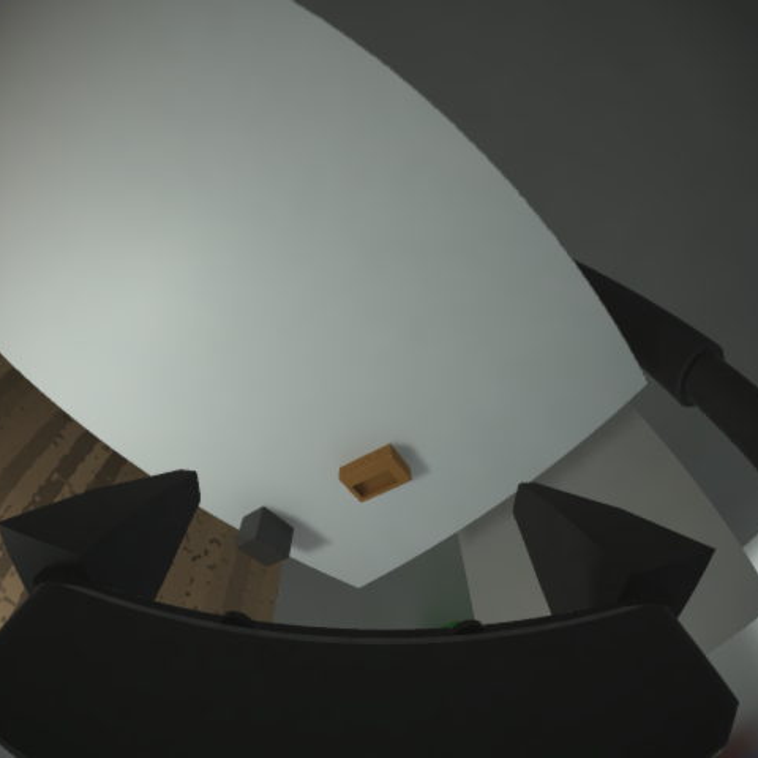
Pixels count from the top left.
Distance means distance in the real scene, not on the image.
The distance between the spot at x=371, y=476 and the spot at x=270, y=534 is 15.2 cm.
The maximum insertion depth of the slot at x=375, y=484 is 1.1 cm.
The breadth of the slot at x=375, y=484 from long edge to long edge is 2.2 cm.
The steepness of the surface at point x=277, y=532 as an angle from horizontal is 90 deg.
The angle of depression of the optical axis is 60 deg.
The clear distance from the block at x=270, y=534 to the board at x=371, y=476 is 11.6 cm.
